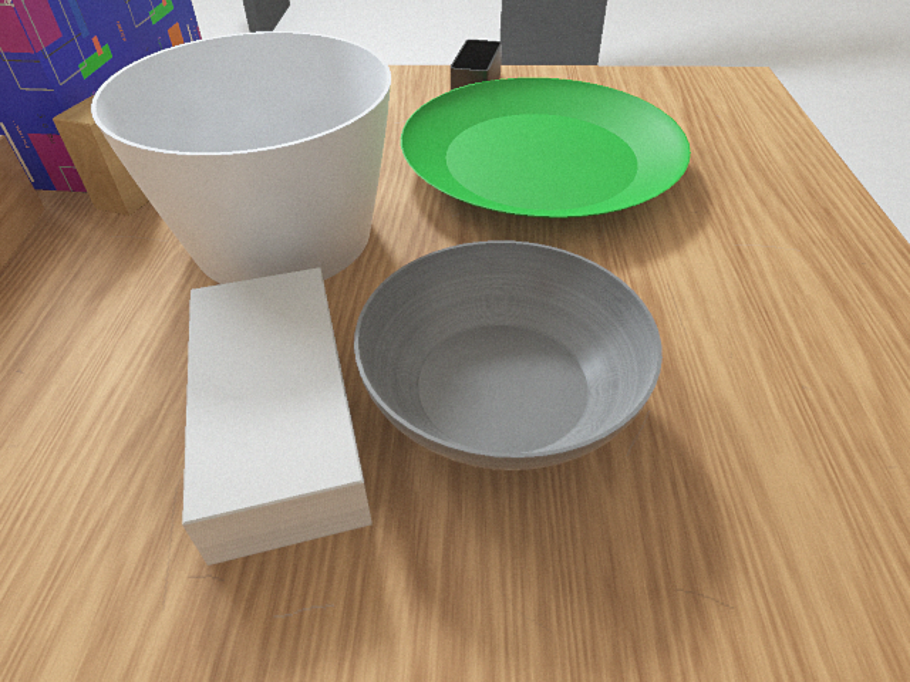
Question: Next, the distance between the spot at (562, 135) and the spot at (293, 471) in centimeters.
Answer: 33

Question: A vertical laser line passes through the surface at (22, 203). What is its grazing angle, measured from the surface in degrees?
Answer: 0

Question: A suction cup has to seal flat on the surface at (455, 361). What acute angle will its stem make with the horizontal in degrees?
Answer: 90

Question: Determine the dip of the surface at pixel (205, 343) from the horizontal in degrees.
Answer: 0

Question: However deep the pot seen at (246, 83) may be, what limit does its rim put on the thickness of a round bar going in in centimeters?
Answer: 14

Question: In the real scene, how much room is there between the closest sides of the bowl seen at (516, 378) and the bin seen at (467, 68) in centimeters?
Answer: 24

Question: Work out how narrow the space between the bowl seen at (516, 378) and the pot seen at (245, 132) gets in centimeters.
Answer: 5

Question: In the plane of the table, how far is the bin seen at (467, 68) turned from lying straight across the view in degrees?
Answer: 77

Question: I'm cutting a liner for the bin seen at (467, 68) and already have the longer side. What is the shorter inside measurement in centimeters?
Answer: 3

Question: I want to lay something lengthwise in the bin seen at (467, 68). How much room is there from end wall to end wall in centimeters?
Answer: 6

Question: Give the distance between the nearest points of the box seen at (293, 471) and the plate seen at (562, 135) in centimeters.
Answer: 10

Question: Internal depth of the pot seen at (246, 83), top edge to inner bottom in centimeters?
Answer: 9

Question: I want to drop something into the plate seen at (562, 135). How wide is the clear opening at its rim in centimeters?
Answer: 19

